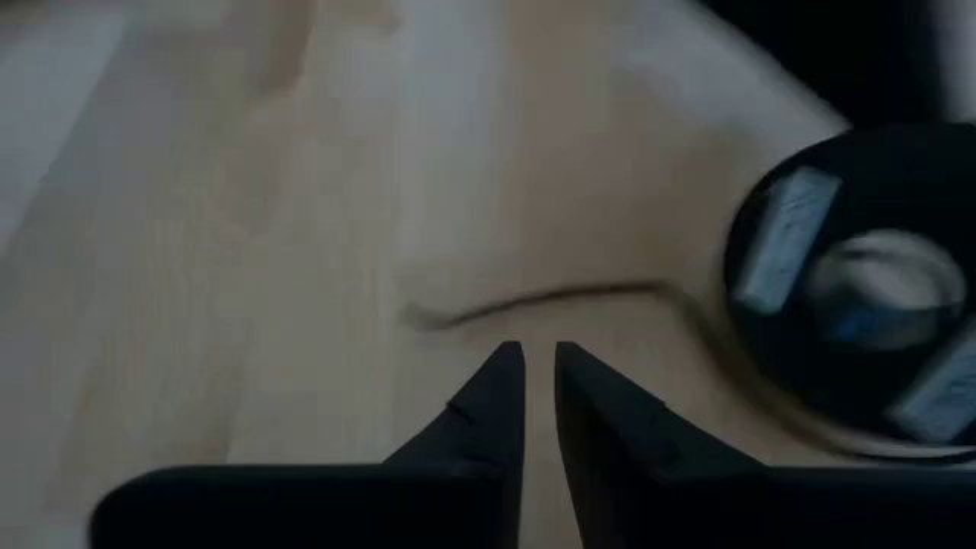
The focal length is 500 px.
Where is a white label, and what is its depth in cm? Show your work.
Pixel: (804, 192)
Edges: (752, 308), (813, 170)
Size in the image = sqrt((813 - 752)**2 + (308 - 170)**2) = 151 px
Physical size ~ 3.4 cm
Distance from the camera = focal length * physical size / size in the image = 500 * 3.4 / 151 = 11.3 cm
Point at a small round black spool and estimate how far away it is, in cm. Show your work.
Pixel: (903, 166)
Edges: (849, 133), (849, 426)
Size in the image = 426 - 133 = 293 px
Physical size ~ 6.4 cm
Distance from the camera = focal length * physical size / size in the image = 500 * 6.4 / 293 = 10.9 cm
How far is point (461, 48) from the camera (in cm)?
22.2
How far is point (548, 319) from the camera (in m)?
0.149
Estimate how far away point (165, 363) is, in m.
0.140
